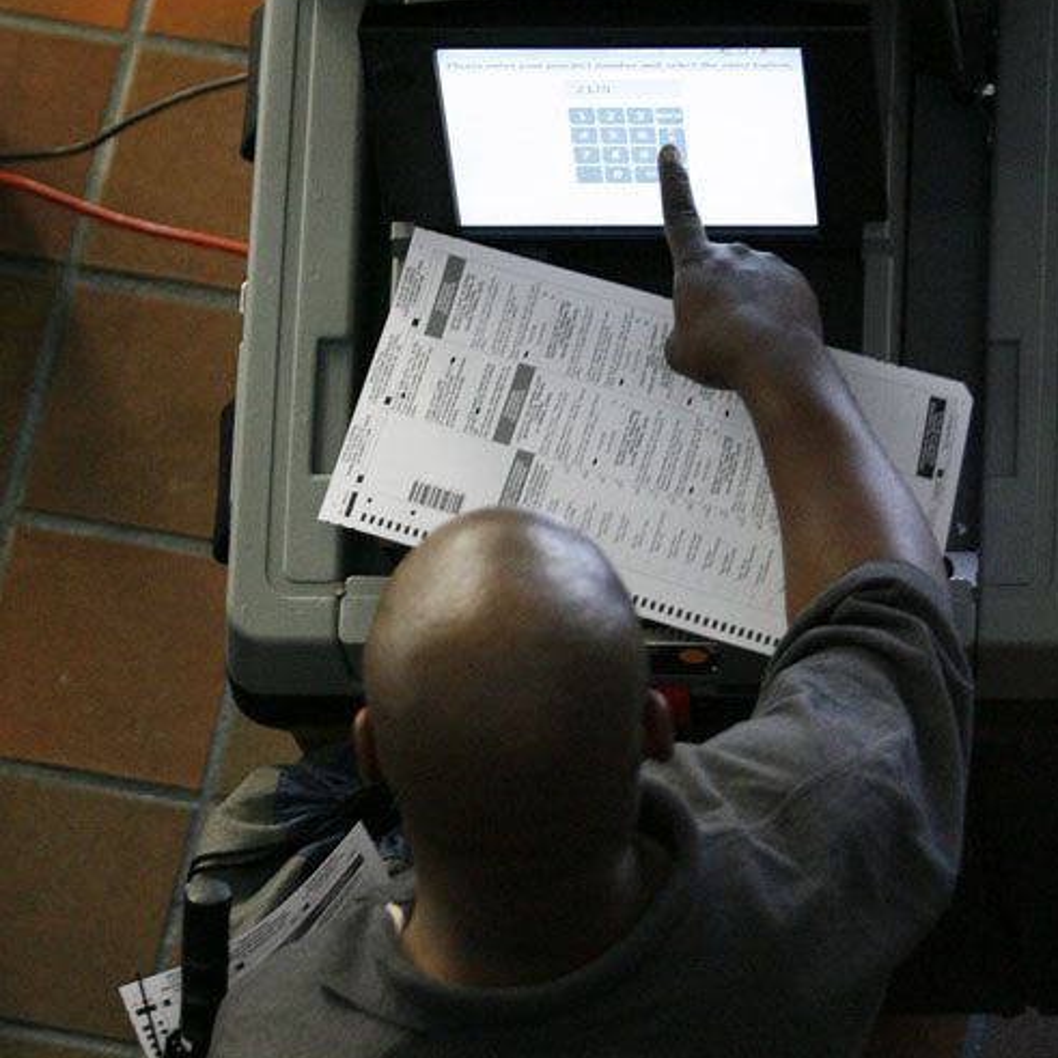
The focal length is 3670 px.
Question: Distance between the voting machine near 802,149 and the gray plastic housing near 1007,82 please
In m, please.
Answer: About 0.16 metres.

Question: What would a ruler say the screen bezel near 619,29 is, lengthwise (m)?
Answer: About 0.33 metres.

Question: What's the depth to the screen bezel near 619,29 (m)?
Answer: About 2.37 metres.

